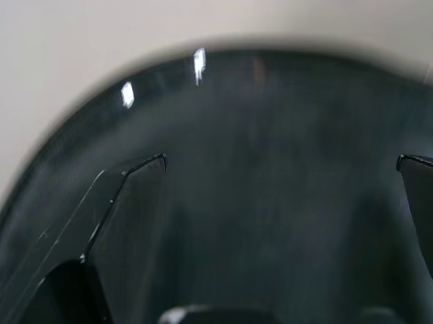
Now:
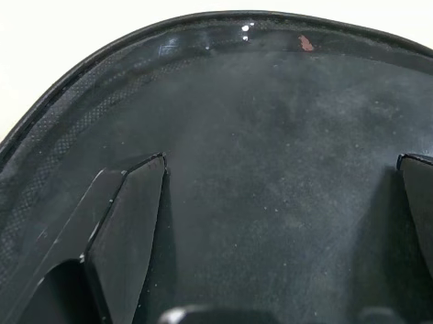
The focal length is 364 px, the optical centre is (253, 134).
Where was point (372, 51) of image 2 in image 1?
[329, 66]
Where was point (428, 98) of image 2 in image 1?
[384, 103]
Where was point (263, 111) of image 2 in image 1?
[237, 141]
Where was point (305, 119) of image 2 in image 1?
[275, 142]
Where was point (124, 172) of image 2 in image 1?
on the gripper
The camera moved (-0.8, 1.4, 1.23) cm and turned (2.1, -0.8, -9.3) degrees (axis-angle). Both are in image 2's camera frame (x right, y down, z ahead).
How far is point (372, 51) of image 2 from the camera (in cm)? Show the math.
Match in image 1: (329, 66)
Lens distortion: small
Without the rotation = (329, 66) rotated by (-2.1, 0.8, 9.3) degrees = (343, 93)
Disparity in y = 93 - 51 = 42 px
Pixels from centre = 93 - 134 = -41 px
Depth = (focal length × move down - pixels from centre × move ahead) / disparity = (364 × 1.4 - (-41) × 1.23) / 42 = (509.6 - (-50.43)) / 42 = 560.03 / 42 = 13.3 cm
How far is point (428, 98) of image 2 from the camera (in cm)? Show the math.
Match in image 1: (384, 103)
Lens distortion: small
Without the rotation = (384, 103) rotated by (-2.1, 0.8, 9.3) degrees = (392, 138)
Disparity in y = 138 - 98 = 40 px
Pixels from centre = 138 - 134 = 4 px
Depth = (focal length × move down - pixels from centre × move ahead) / disparity = (364 × 1.4 - 4 × 1.23) / 40 = (509.6 - 4.92) / 40 = 504.68 / 40 = 12.6 cm
